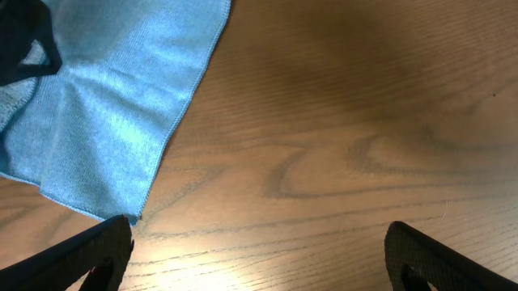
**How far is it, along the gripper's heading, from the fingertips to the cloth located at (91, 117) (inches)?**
7.1 inches

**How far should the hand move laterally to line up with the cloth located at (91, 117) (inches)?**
6.7 inches left

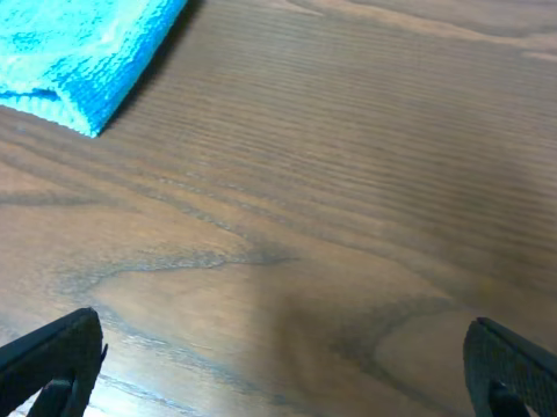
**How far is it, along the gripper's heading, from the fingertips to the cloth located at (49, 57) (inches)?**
6.4 inches

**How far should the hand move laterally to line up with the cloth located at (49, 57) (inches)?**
5.4 inches left

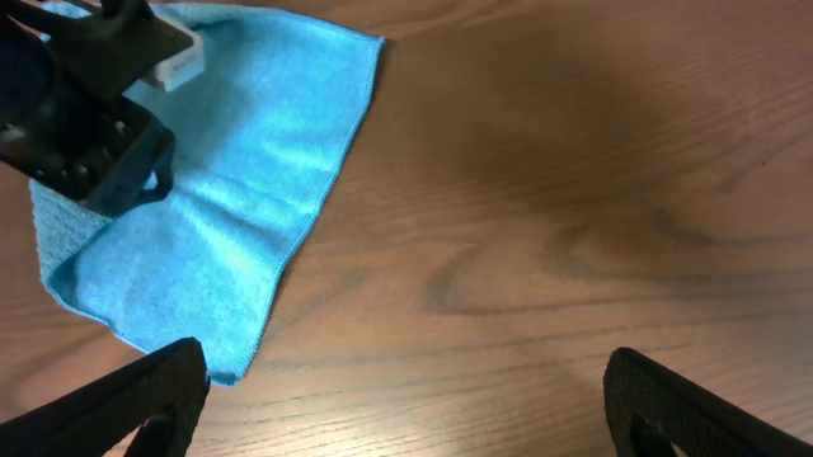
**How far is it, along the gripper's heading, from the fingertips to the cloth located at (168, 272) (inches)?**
7.7 inches

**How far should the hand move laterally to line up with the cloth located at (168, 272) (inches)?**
7.1 inches left

